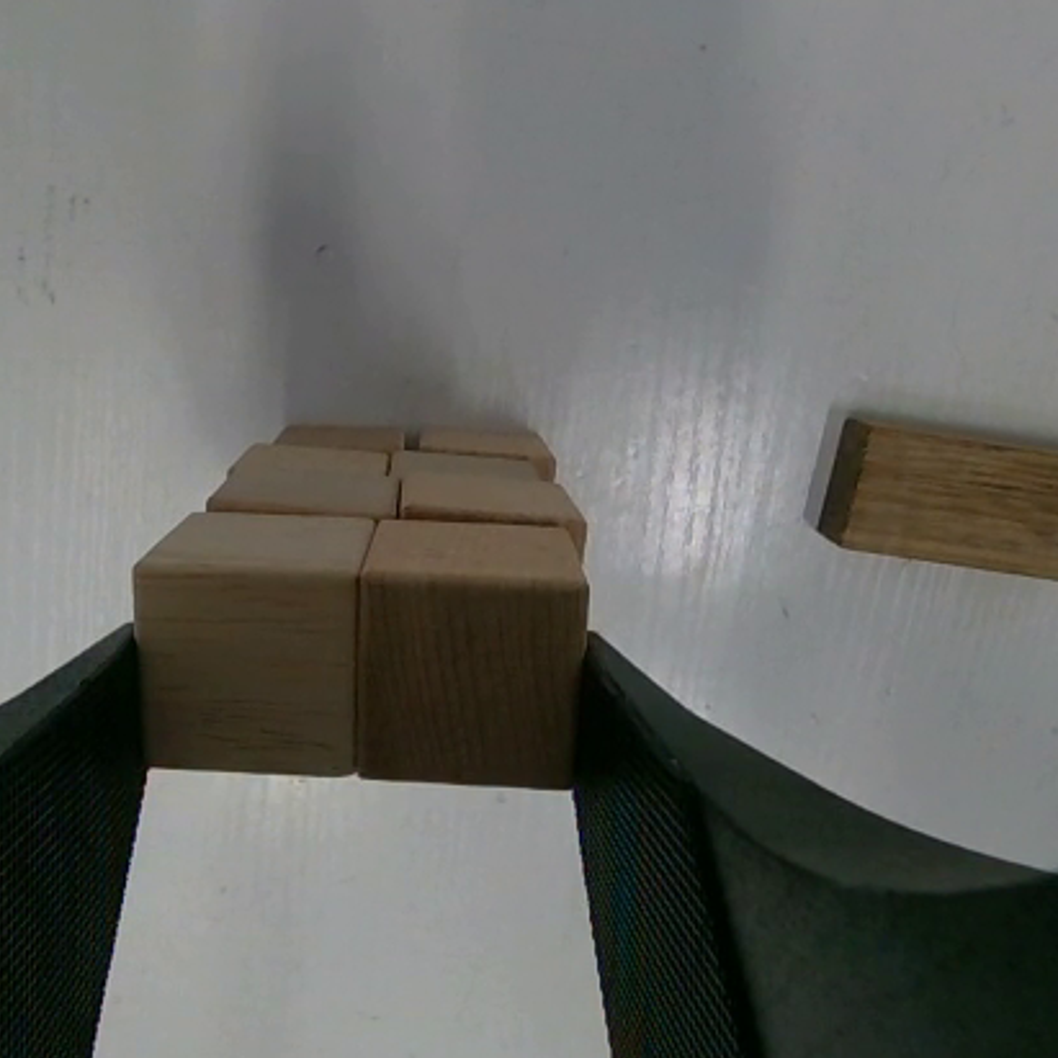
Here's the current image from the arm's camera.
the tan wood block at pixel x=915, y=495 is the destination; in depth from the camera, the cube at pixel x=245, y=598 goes farther
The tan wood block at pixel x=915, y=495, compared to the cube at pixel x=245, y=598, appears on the right side in the image.
